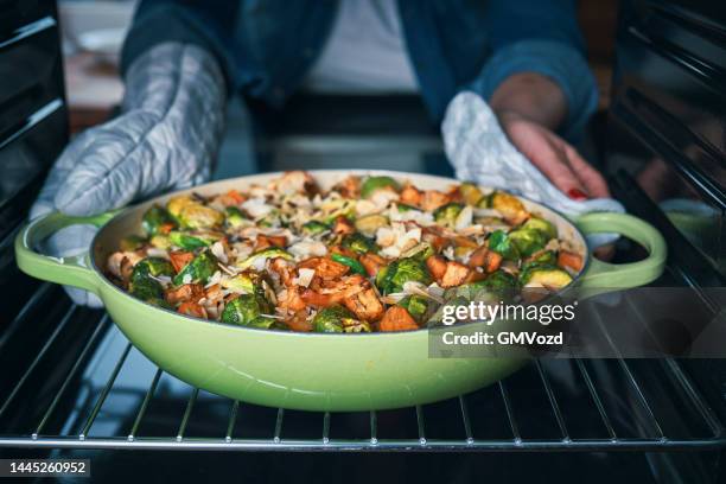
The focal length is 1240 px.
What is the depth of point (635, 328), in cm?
77.7
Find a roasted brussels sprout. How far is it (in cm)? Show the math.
Position in the image: (402, 274)
Opposite edges: (376, 282), (427, 268)
Size in pixels = √((427 − 376)² + (282 − 268)²) = 53 px
Physical size ≈ 3.1 cm
Depth = focal length × physical size / size in pixels = 1240 × 3.1 / 53 = 72.5 cm
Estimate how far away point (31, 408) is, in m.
0.70
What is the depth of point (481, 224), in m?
0.83
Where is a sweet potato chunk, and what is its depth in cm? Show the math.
Position in the image: (325, 267)
Opposite edges: (300, 262), (346, 272)
Size in pixels = √((346 − 300)² + (272 − 262)²) = 47 px
Physical size ≈ 2.8 cm
Depth = focal length × physical size / size in pixels = 1240 × 2.8 / 47 = 73.9 cm
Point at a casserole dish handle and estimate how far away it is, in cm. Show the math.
Position in the image: (57, 265)
Opposite edges: (16, 236), (97, 278)
Size in pixels = √((97 − 16)² + (278 − 236)²) = 91 px
Physical size ≈ 5.3 cm
Depth = focal length × physical size / size in pixels = 1240 × 5.3 / 91 = 72.2 cm
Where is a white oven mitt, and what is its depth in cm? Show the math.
Position in the image: (140, 145)
Opposite edges: (48, 252), (214, 59)
Size in pixels = √((214 − 48)² + (252 − 59)²) = 255 px
Physical size ≈ 18.0 cm
Depth = focal length × physical size / size in pixels = 1240 × 18.0 / 255 = 87.5 cm
